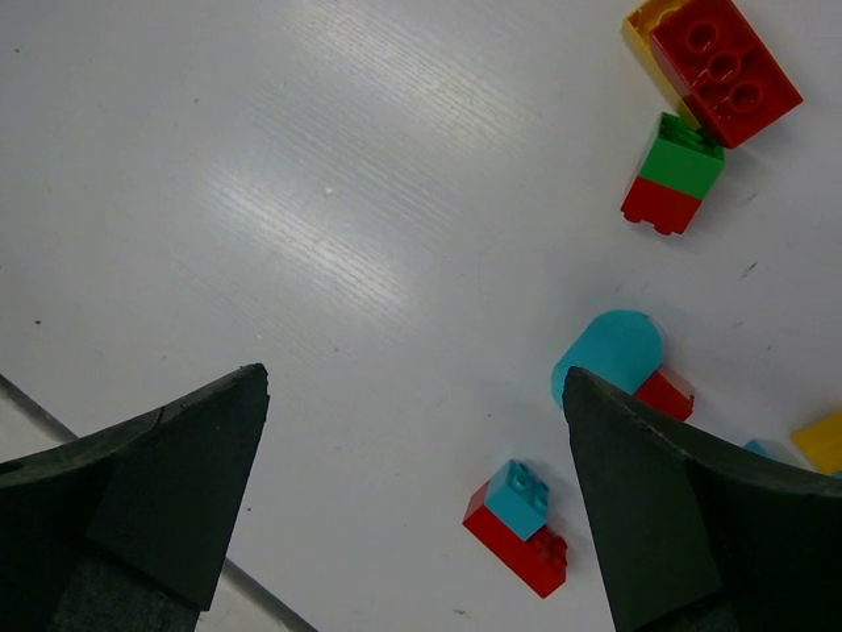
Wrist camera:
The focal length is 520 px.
Take the green brick seen at (686, 161) as the reference point: in the frame, is the red lego seen at (708, 52) up or down from it?
up
To reach the green brick seen at (686, 161), which way would the yellow brick seen at (820, 440) need to slide across the image, right or left?
left
In the image, should the green brick seen at (686, 161) move up or down to reach the yellow brick seen at (820, 440)?
down
Would moving the gripper left take it away from the red lego seen at (708, 52)? (yes/no)
yes
Advancing 7 centimeters: do the gripper fingertips pass the red lego seen at (708, 52)? (yes/no)
no
fingertips past the yellow brick seen at (820, 440) after moving the gripper 1.5 centimeters forward? (yes/no)
no
